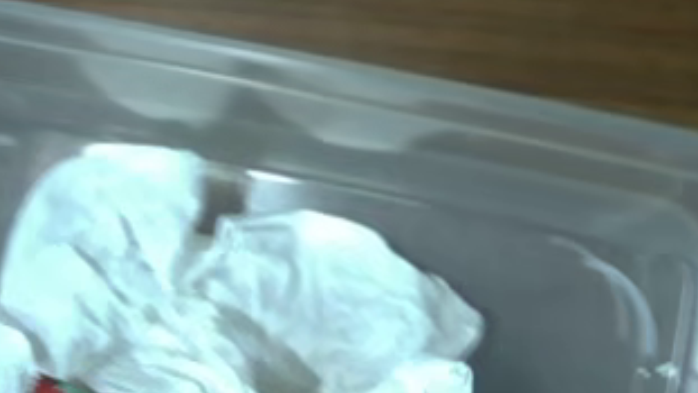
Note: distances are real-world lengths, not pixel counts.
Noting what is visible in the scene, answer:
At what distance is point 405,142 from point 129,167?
9.3cm

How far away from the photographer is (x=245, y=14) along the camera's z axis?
28.2 centimetres

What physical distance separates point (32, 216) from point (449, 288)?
0.148m

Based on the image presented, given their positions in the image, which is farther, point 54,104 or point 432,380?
point 54,104

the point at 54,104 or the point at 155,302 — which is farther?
the point at 54,104

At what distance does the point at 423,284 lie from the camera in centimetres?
23.7

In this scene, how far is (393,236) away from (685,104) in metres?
0.112

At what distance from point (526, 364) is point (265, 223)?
0.101 meters

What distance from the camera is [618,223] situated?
24.1cm

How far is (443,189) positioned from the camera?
0.253 m

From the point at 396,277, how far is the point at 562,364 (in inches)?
2.52

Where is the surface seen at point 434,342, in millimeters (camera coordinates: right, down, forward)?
(28, 47, 232)

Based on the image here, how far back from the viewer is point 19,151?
0.929ft

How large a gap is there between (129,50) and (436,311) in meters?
0.120

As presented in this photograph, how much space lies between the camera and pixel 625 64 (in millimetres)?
256

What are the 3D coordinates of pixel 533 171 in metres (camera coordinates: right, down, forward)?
(0.063, -0.008, 0.246)

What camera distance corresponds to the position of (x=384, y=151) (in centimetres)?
25.6

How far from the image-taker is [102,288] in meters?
0.247

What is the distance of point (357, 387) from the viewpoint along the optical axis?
9.08 inches

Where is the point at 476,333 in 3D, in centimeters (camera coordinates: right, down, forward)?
(4.2, 4.5, 23.5)
